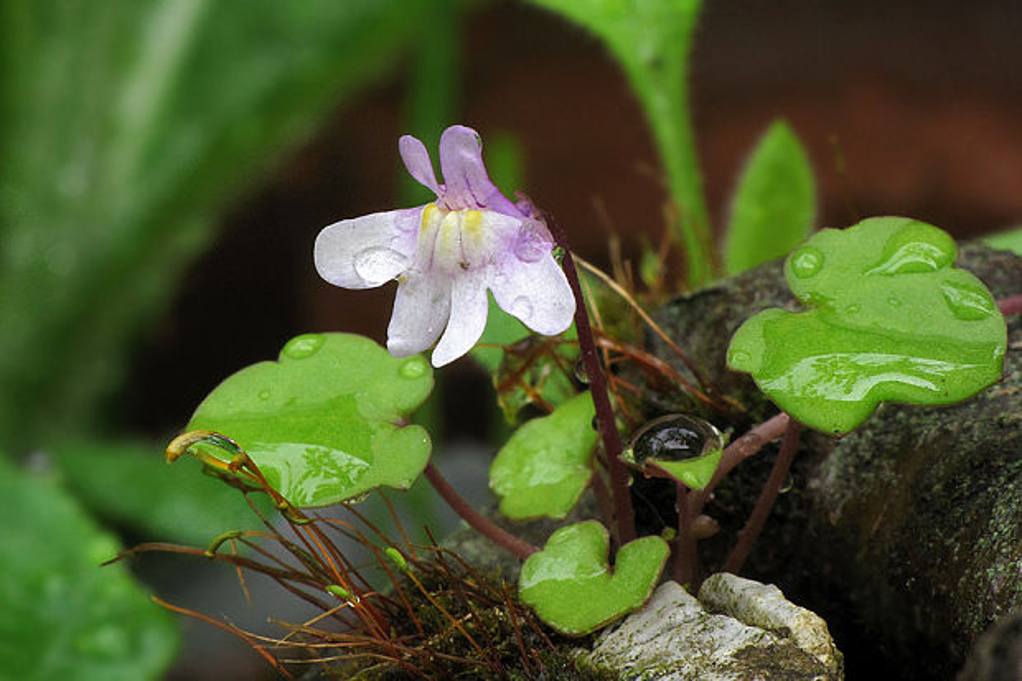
Any idea how wide the flower at x=450, y=254 is? (in centimetres) No need to be exact. Say it as you would aloud.
One centimetre
Work out how far the green leaf at x=872, y=327 is from the purple veined petal at x=368, y=248. (in centimetres) No need to be exact. Say it as you would aloud.
Two centimetres
